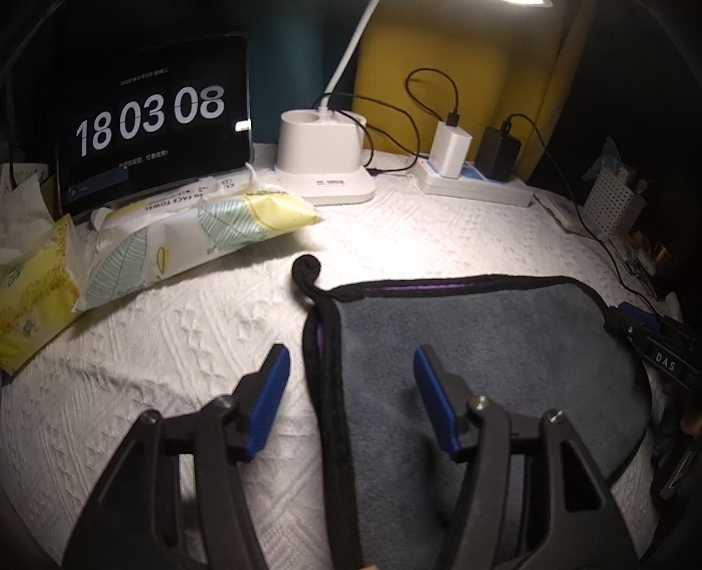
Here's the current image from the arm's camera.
[request] Tell me the distance from the viewpoint to the point at (370,324).
(A) 0.160 m (B) 0.277 m (C) 0.481 m
[reply] A
[request] Compare the depth of the point at (433,286) and the point at (143,320). Which is farther?
(A) the point at (143,320) (B) the point at (433,286)
[reply] B
[request] So how far is the point at (414,215) from the point at (404,145)?
(A) 0.212 m (B) 0.140 m (C) 0.319 m
[reply] B
[request] From where this photo was taken, how far away is the point at (317,173)?
(A) 0.264 m (B) 0.128 m (C) 0.546 m
[reply] A
